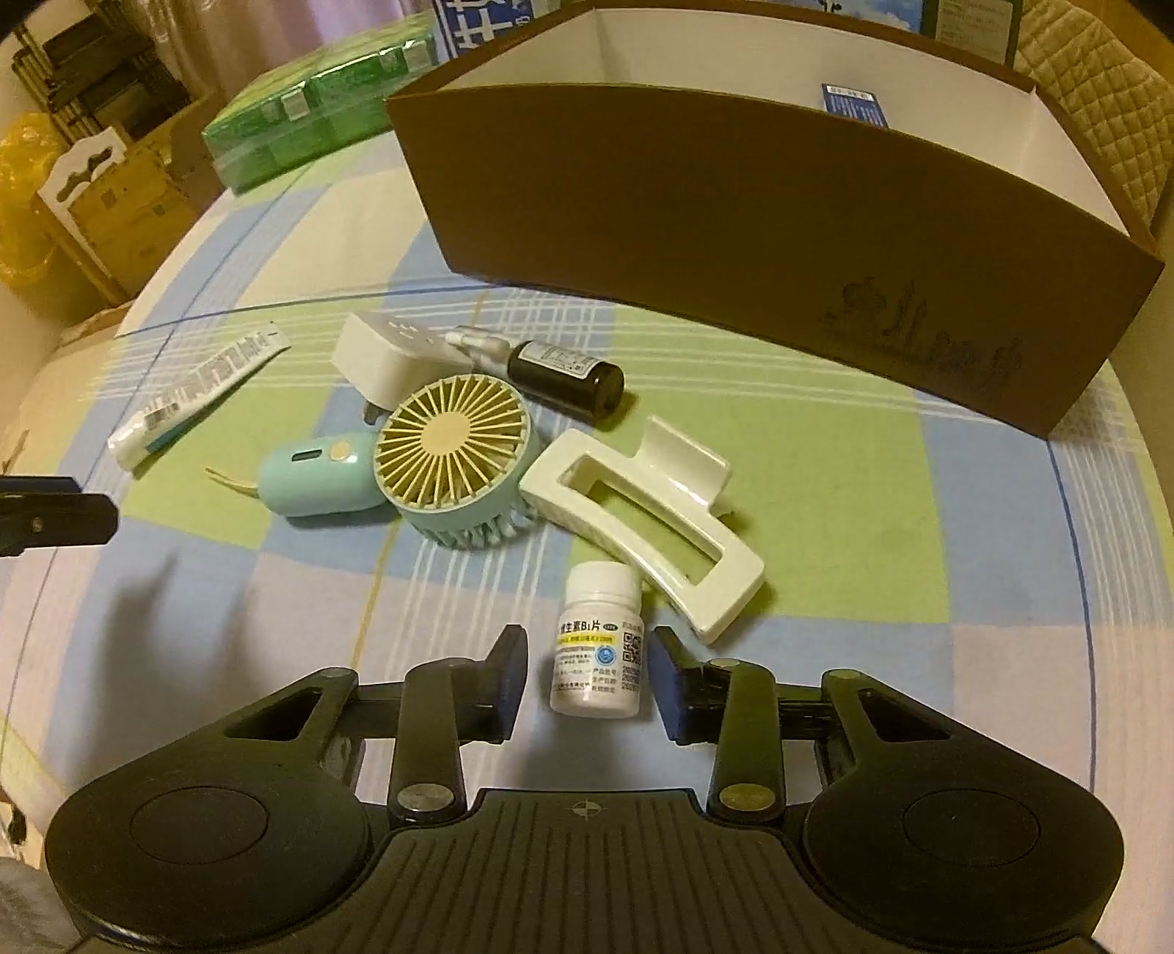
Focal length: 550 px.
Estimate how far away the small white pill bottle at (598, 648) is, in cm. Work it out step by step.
Physical size ~ 4.8 cm
Opposite edges: (593, 717), (605, 561)
Size in the image = sqrt((605 - 593)**2 + (717 - 561)**2) = 156 px
Depth = focal length * physical size / size in the image = 550 * 4.8 / 156 = 16.9 cm
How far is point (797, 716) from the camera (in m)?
0.084
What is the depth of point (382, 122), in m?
0.435
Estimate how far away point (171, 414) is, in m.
0.264
